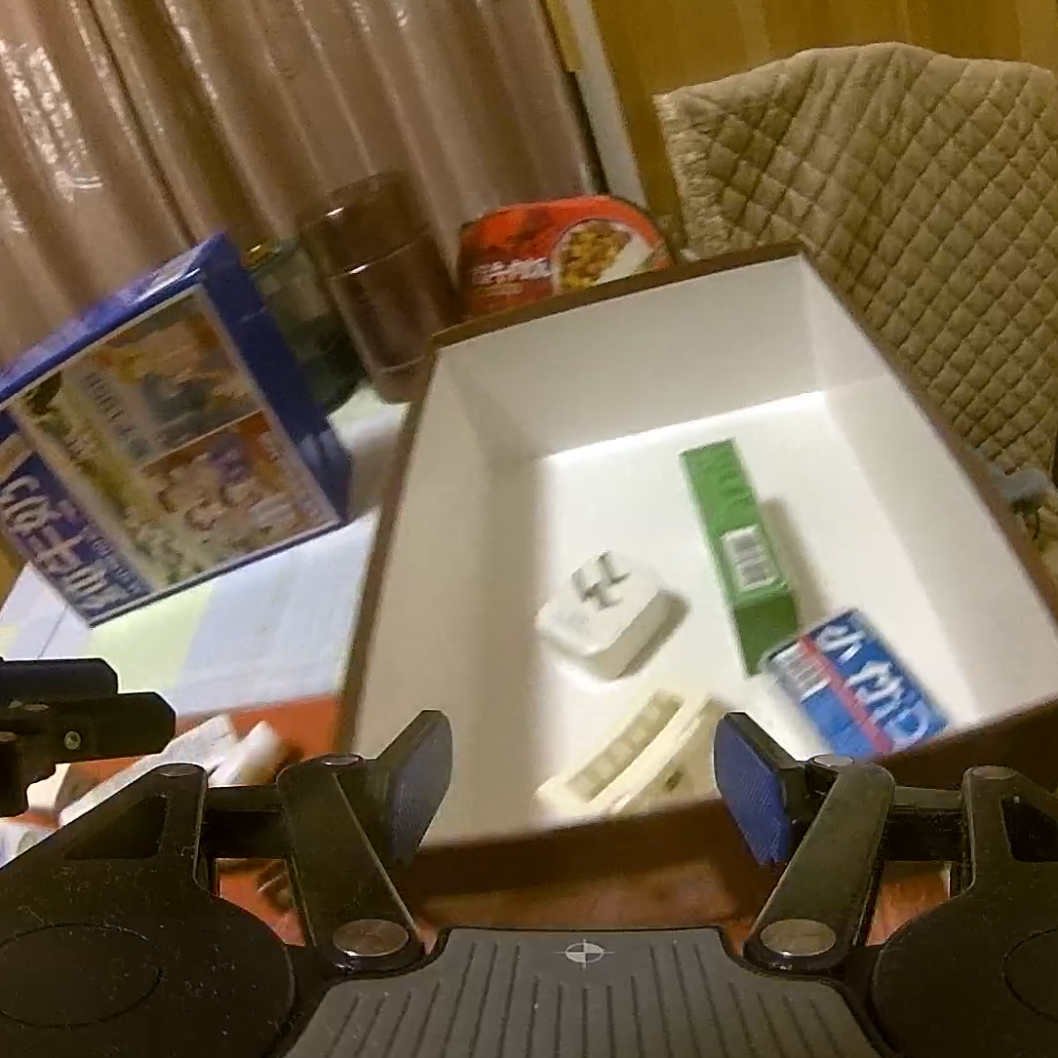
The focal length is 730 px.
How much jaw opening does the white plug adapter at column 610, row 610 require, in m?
0.063 meters
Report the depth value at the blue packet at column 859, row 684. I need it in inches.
11.3 inches
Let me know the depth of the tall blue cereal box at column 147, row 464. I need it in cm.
45.5 centimeters
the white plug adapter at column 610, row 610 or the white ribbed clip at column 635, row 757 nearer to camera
the white ribbed clip
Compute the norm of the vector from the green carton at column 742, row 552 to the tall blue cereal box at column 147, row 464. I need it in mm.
408 millimeters
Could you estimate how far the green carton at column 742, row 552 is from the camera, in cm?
32.7 centimeters
